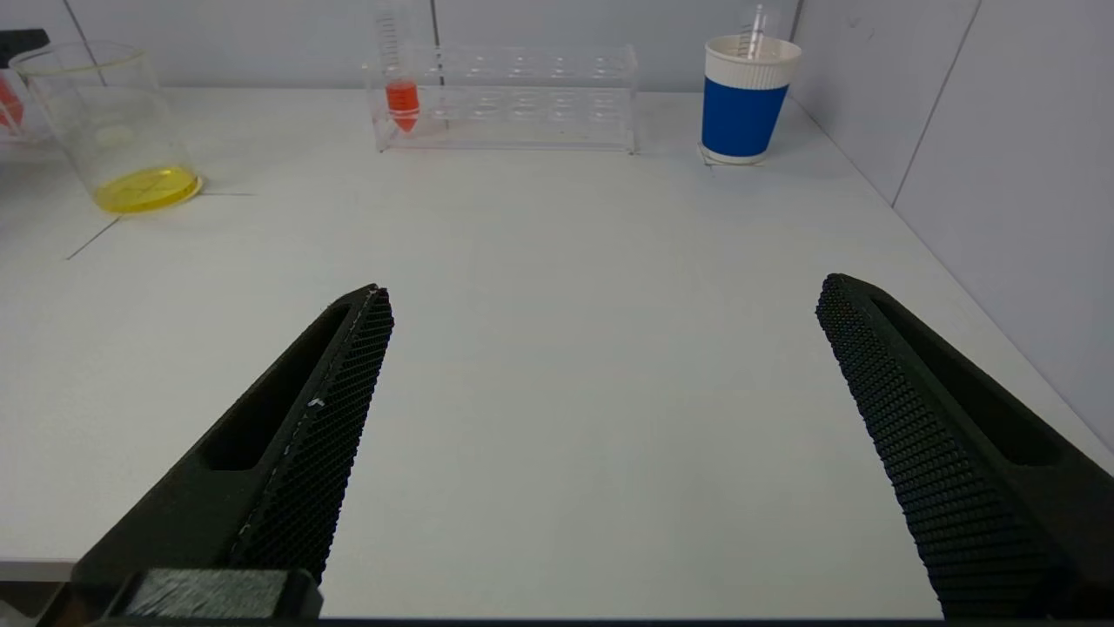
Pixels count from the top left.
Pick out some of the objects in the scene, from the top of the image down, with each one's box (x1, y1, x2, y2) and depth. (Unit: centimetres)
1. blue paper cup: [701, 35, 802, 165], 45.7 cm
2. clear plastic beaker: [10, 42, 201, 212], 38.3 cm
3. clear test tube rack: [366, 42, 638, 154], 59.7 cm

